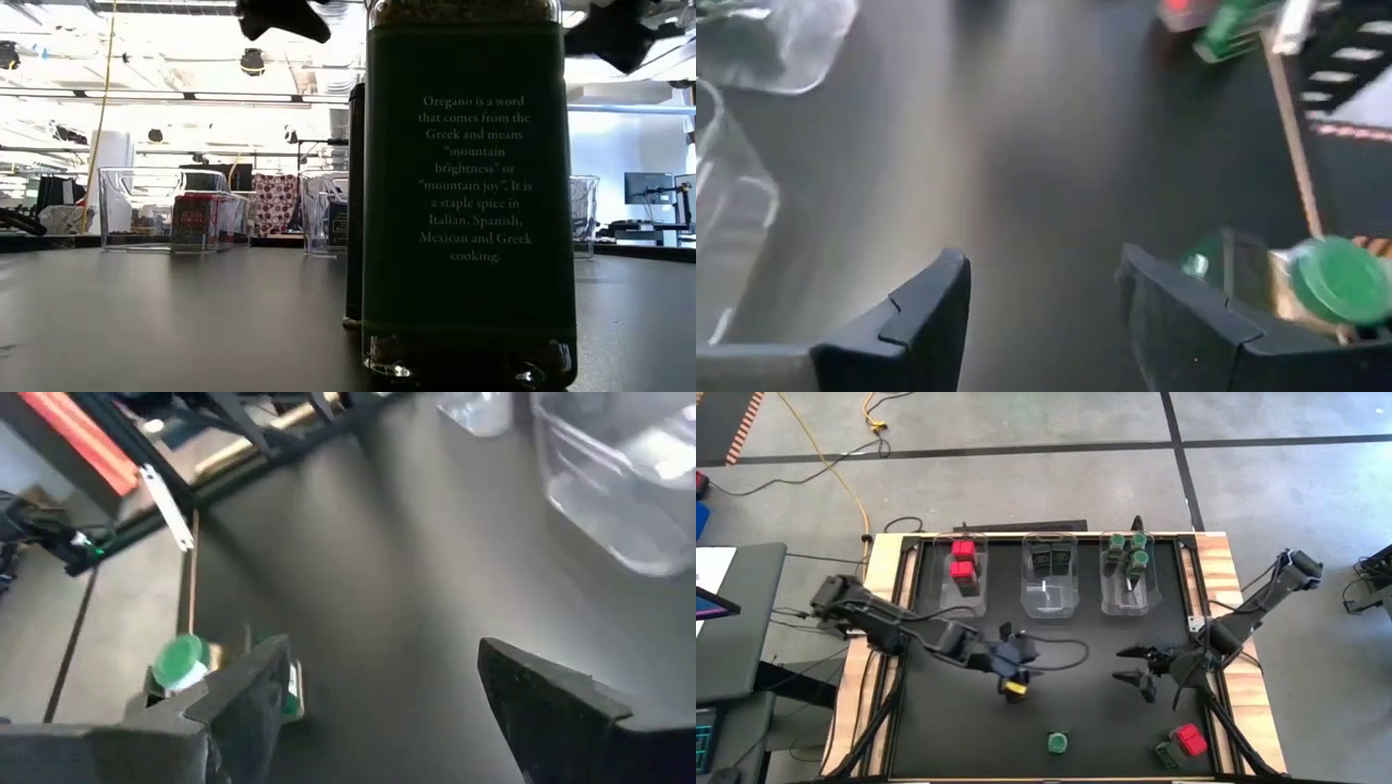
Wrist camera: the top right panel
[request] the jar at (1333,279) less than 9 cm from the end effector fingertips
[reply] No.
